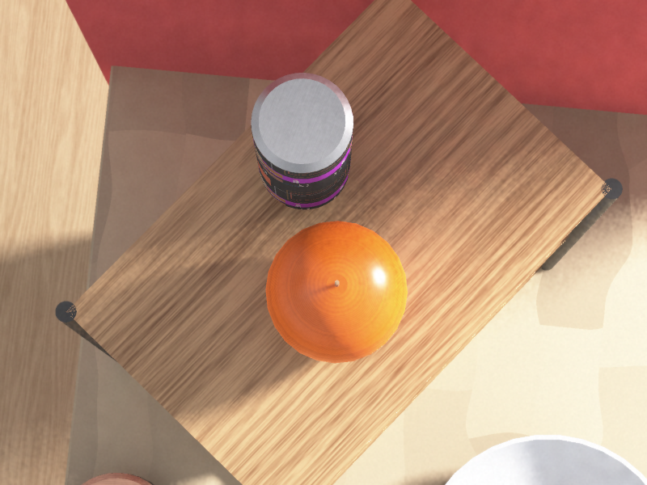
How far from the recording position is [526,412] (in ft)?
4.871

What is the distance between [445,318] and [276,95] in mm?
194

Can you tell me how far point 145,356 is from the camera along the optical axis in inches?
45.09

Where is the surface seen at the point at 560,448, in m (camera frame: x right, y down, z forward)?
(0.173, 0.150, 1.447)

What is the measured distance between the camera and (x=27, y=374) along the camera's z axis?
2.409 meters

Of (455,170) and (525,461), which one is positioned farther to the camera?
(525,461)

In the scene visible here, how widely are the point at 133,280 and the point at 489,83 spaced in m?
0.238

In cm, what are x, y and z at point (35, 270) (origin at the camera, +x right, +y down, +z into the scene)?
(-35.2, 3.4, 242.6)

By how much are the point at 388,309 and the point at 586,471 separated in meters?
0.422

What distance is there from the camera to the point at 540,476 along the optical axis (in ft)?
4.807

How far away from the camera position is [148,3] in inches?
51.90

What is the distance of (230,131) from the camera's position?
4.966 feet

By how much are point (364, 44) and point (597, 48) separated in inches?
8.74

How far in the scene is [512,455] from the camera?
1450mm

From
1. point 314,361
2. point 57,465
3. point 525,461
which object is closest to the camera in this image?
point 314,361

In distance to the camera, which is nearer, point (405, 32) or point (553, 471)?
point (405, 32)

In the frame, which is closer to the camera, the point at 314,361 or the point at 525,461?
the point at 314,361

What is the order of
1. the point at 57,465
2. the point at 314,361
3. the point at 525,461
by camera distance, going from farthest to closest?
the point at 57,465
the point at 525,461
the point at 314,361

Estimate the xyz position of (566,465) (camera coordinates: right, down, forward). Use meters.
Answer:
(0.178, 0.163, 1.458)

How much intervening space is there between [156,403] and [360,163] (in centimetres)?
39.4

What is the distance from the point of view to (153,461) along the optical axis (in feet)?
4.856

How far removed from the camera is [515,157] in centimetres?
116.1

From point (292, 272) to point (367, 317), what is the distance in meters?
0.048
